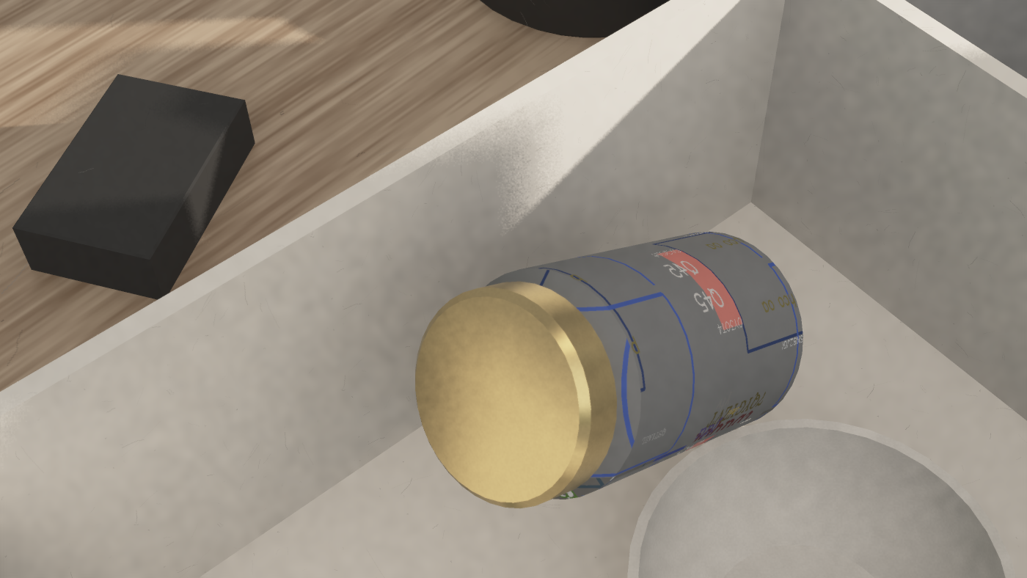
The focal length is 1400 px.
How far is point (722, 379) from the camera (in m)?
0.377
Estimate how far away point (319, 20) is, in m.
0.594
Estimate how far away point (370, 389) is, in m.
0.428
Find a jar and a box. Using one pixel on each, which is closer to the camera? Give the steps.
Jar: at (604, 365), depth ~ 33.9 cm
Box: at (136, 187), depth ~ 50.2 cm
Depths: 33.9 < 50.2
Answer: jar
